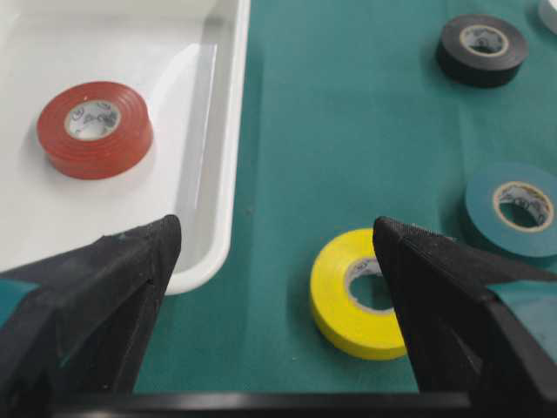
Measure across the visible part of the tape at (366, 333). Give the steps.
True size: about 6.9 cm
Edge pixels: (333, 241), (367, 359)
Apparent size = sqrt((367 - 333)^2 + (359 - 241)^2) = 123 px
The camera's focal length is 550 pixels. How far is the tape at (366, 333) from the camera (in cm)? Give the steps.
Distance from the camera = focal length * true size / apparent size = 550 * 6.9 / 123 = 30.9 cm
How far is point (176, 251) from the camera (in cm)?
16.5
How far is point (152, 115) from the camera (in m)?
0.405
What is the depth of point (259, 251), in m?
0.345
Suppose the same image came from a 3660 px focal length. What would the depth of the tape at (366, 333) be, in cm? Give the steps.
Distance from the camera = focal length * true size / apparent size = 3660 * 6.9 / 123 = 205.3 cm
